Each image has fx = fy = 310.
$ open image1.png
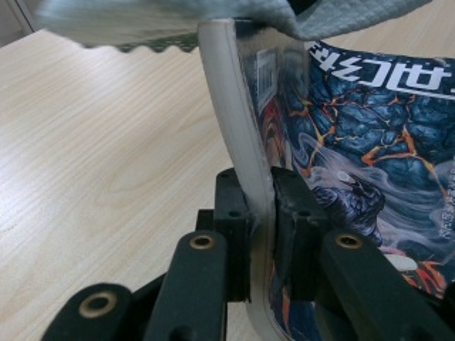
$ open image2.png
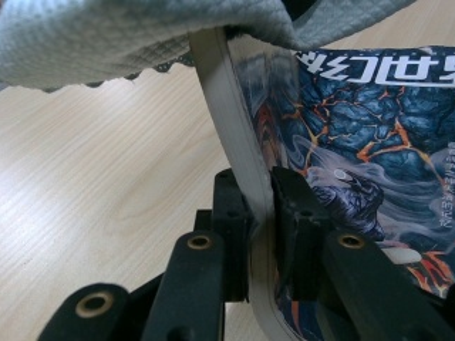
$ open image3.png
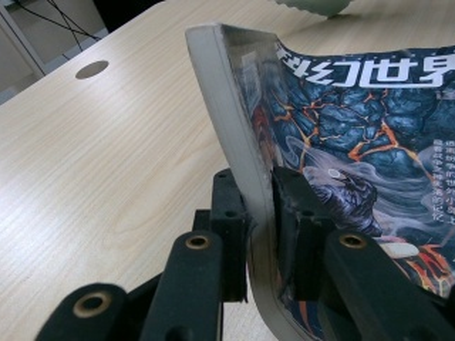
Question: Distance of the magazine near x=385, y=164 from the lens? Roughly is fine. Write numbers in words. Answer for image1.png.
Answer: One hundred eighty-one millimetres

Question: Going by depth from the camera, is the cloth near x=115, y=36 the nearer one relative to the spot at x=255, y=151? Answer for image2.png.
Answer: Yes

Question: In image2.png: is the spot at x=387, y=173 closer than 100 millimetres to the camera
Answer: No

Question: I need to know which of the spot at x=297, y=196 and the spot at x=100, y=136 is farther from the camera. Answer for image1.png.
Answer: The spot at x=100, y=136

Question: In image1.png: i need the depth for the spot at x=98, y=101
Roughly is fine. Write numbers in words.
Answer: Two hundred eighty-eight millimetres

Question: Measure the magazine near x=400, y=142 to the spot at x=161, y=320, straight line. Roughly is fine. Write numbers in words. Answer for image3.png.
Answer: Two hundred two millimetres

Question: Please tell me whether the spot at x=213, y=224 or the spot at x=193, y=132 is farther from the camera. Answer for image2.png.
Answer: The spot at x=193, y=132

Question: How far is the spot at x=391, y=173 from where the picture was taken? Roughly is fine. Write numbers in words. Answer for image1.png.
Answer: One hundred seventy-six millimetres

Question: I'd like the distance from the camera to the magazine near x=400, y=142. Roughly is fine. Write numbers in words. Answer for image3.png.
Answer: Two hundred two millimetres

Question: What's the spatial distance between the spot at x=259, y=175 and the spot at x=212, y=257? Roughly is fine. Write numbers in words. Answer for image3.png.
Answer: Thirty-two millimetres

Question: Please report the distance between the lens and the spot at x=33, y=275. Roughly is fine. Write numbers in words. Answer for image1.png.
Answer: One hundred seventy-one millimetres

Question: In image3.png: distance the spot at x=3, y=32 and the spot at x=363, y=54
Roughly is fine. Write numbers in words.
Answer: One thousand eight hundred ninety-three millimetres

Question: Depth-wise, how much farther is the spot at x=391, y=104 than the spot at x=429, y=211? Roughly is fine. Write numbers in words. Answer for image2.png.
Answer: Fifty-nine millimetres

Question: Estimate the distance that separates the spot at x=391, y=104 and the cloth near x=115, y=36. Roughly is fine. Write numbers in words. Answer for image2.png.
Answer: Two hundred thirteen millimetres

